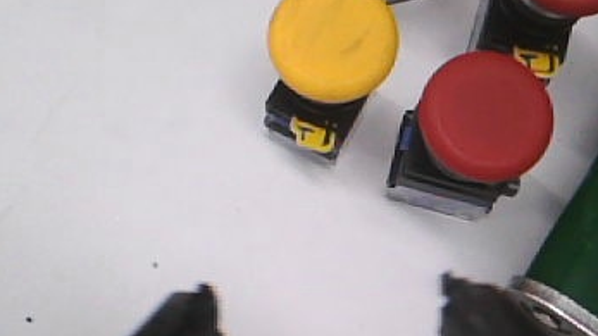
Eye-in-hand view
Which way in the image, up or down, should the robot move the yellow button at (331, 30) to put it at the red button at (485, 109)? down
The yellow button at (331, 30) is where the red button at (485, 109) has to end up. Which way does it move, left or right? left
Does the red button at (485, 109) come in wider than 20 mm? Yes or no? yes
